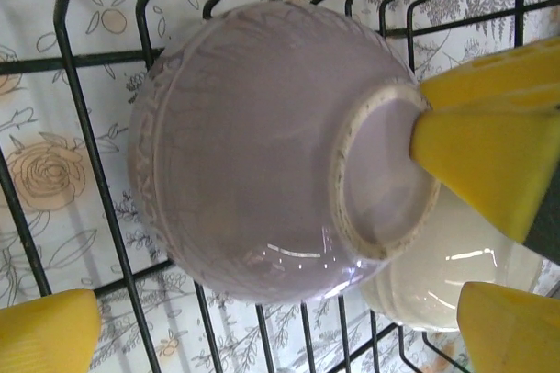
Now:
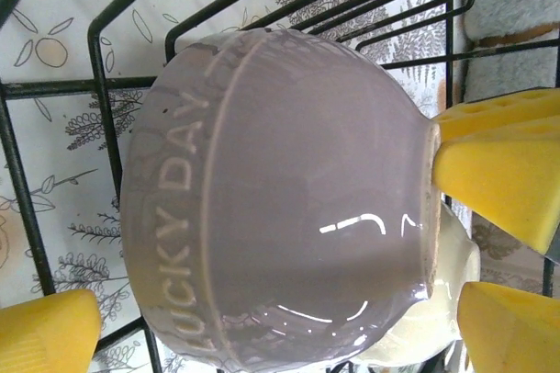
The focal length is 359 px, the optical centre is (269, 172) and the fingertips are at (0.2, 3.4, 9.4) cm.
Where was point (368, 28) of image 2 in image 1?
out of view
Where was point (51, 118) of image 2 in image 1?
[115, 76]
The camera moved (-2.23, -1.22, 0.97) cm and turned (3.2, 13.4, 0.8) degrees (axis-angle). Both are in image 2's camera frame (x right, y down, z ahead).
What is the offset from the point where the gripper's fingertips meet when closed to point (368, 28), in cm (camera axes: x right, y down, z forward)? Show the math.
Same point in image 1: out of view, so can't triangulate
Depth ~ 25.0 cm
Right of the camera = (x - centre x) * depth / focal length = (368 - 269) * 25.0 / 359 = 6.9 cm
Down from the camera = (y - centre y) * depth / focal length = (28 - 172) * 25.0 / 359 = -10.0 cm
From the fingertips = (right, down, depth) - fingertips = (6.9, -10.0, 25.0) - (0.2, 3.4, 9.4) = (6.7, -13.4, 15.6) cm
Is that point where the fingertips would close? no
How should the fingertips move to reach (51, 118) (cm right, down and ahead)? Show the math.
Same point in image 1: (115, 76)
Lens distortion: small
With the camera's turn undone = (115, 76) rotated by (-3.2, -13.4, -0.8) degrees = (4, 88)
Disparity in x = 4 - 51 = -47 px
Pixels from centre = 4 - 269 = -265 px
Depth = (focal length * move right - pixels from centre * move ahead) / disparity = (359 * (-2.23) - (-265) * 0.97) / (-47) = (-800.57 - (-257.05)) / (-47) = -543.52 / (-47) = 11.6 cm
Right of the camera = (x - centre x) * depth / focal length = (51 - 269) * 11.6 / 359 = -7.0 cm
Down from the camera = (y - centre y) * depth / focal length = (118 - 172) * 11.6 / 359 = -1.7 cm
From the fingertips = (right, down, depth) - fingertips = (-7.0, -1.7, 11.6) - (0.2, 3.4, 9.4) = (-7.2, -5.1, 2.2) cm
Is that point where the fingertips would close? no
